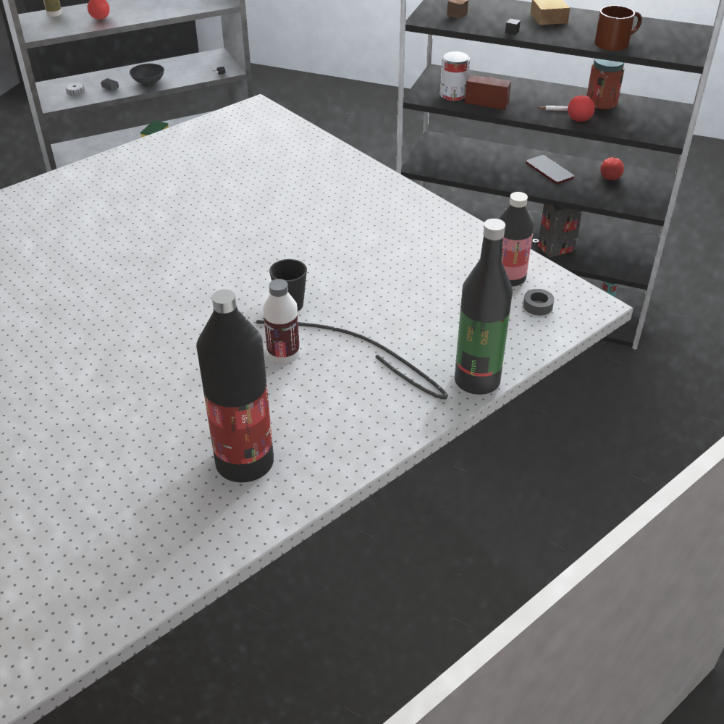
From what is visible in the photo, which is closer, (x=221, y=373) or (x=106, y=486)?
(x=221, y=373)

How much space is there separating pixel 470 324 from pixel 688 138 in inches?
46.13

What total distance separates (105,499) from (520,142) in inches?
107.39

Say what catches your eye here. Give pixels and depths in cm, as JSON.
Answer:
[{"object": "cup", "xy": [292, 276], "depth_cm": 165.7}]

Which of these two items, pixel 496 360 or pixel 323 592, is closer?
pixel 496 360

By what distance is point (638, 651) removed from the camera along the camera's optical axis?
1375 mm

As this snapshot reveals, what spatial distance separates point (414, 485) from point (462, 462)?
15.0 cm

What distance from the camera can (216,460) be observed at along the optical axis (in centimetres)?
135.5

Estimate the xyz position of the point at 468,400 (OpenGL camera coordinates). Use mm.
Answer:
(170, -61, -1485)

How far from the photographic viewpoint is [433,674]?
1946 millimetres

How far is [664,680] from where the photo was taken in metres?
1.643

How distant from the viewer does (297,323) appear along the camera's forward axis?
1518mm

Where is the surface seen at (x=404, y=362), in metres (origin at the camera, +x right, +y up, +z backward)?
(0.071, -0.001, -1.546)

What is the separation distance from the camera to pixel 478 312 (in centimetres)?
138.5

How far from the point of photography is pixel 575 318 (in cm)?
163.8

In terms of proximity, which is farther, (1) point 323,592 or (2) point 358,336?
(1) point 323,592

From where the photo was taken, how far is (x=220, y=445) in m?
1.315

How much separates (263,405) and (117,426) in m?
0.293
